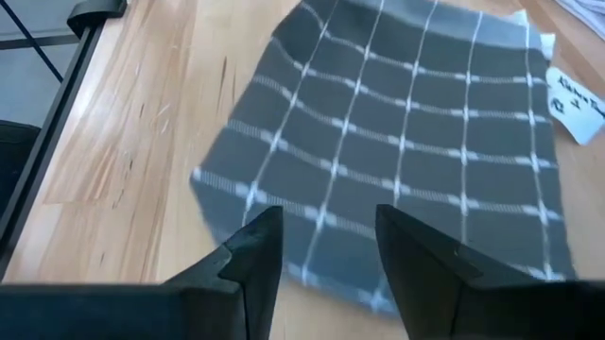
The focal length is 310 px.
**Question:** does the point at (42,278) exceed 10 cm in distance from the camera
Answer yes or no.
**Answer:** Yes.

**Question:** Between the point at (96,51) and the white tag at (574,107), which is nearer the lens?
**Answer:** The white tag at (574,107).

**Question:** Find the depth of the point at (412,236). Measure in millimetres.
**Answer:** Around 78 mm.

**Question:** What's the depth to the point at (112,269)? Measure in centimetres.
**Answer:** Around 18.4 cm.

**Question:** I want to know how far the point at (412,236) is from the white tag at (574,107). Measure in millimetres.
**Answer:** Around 224 mm.

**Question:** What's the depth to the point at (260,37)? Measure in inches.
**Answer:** Around 11.3 in.

